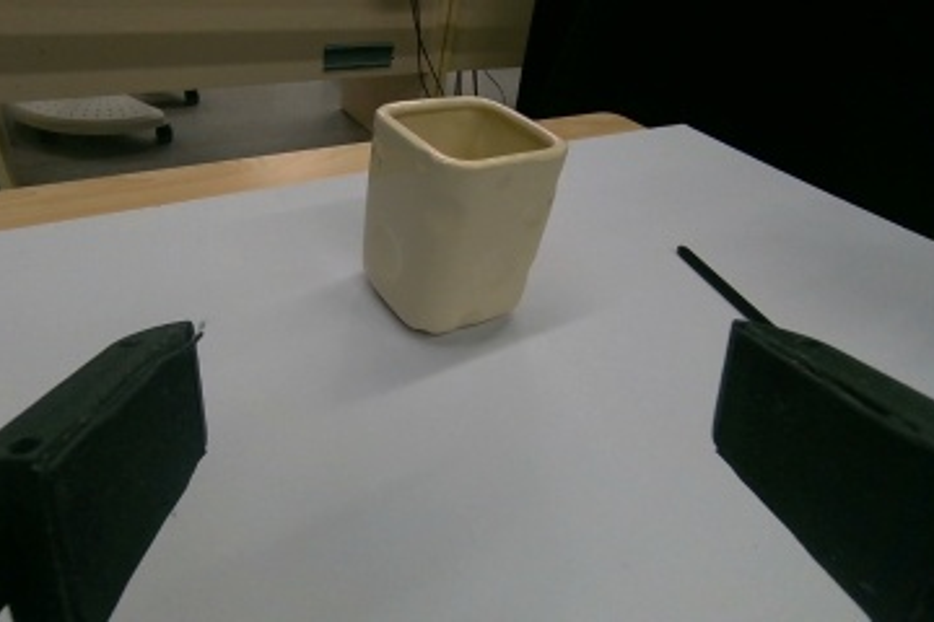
Q1. Which side edge of the image is the pen @ (717, 283) not nearer to than the cup @ (470, 257), left or right?
A. right
B. left
A1. B.

Q2. A card covers exactly one half of the image, left or right. Which half must it be if the pen @ (717, 283) is showing?
A. right
B. left
A2. B.

